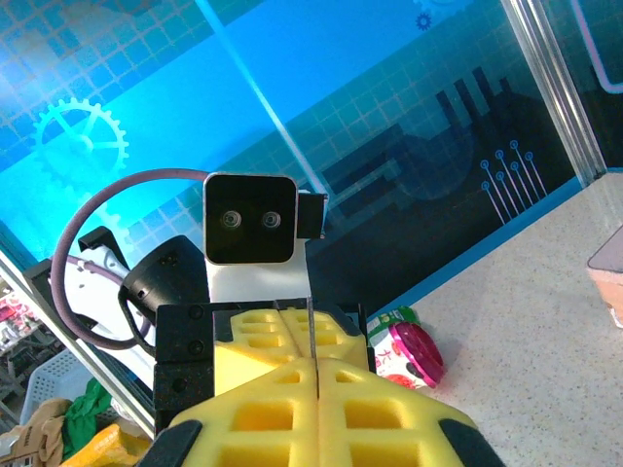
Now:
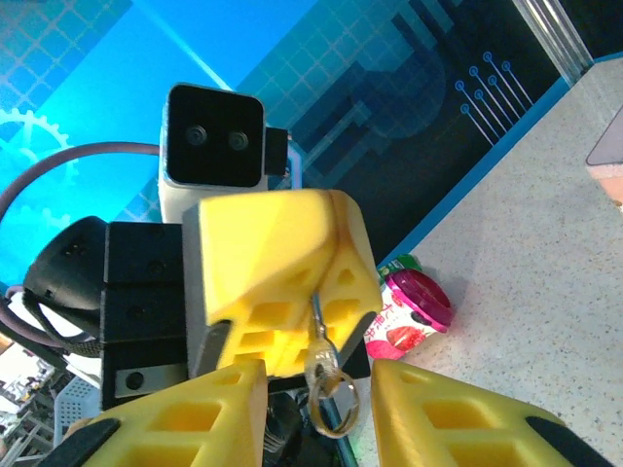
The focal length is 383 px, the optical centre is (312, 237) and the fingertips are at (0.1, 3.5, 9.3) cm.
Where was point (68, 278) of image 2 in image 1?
[160, 284]
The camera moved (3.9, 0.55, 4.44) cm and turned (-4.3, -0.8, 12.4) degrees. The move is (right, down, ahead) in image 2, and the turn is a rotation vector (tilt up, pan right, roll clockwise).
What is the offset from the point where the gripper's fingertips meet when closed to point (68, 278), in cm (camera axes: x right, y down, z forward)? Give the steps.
In image 1: (160, 284)
Lens distortion: small
Corrected for the turn = (160, 284) rotated by (4.3, 0.8, -12.4) degrees = (178, 286)
Parallax in x = 178 - 68 = 110 px
Pixels from centre = 178 - 312 = -134 px
Depth = (focal length * move right - pixels from centre * move ahead) / parallax = (383 * 3.9 - (-134) * 4.44) / 110 = (1493.7 - (-594.96)) / 110 = 2088.66 / 110 = 19.0 cm
Right of the camera ~ -12.3 cm
Down from the camera ~ 2.1 cm
From the fingertips = (right, down, depth) - fingertips = (-12.3, 2.1, 19.0) - (0.1, 3.5, 9.3) = (-12.4, -1.4, 9.7) cm
Would closing now pinch that exact spot? no
